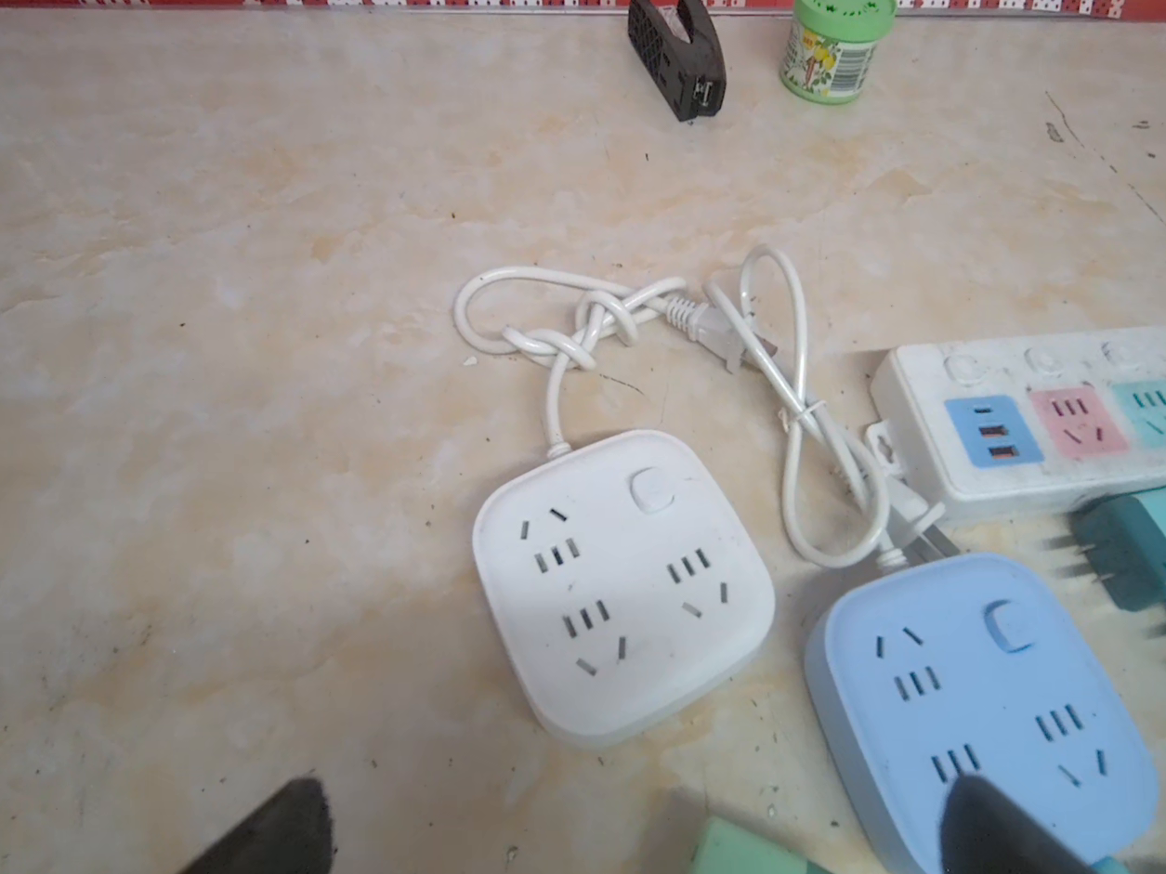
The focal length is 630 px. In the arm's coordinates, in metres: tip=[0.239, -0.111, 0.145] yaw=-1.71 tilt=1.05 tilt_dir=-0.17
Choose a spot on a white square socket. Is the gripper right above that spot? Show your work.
White square socket: at (622, 585)
Spot straight below the gripper: (601, 867)
Error right in the image ≈ 0.005 m
Error up in the image ≈ 0.080 m
Image right, in the arm's axes = (cos(yaw), sin(yaw)) = (cos(-1.71), sin(-1.71)) = (-0.139, -0.990)
Image up, in the arm's axes = (-sin(yaw), cos(yaw)) = (0.990, -0.139)
Move = error right × image right + error up × image up = 0.005 × (-0.139, -0.990) + 0.080 × (0.990, -0.139) = (0.079, -0.016) m
Goal = tip + move = (0.239, -0.111) + (0.079, -0.016) = (0.318, -0.127) m
Distance to move = √(0.079² + (-0.016)²) = 0.081 m
Lined up (within 0.02 m)? 0.081 ≥ 0.02, so no
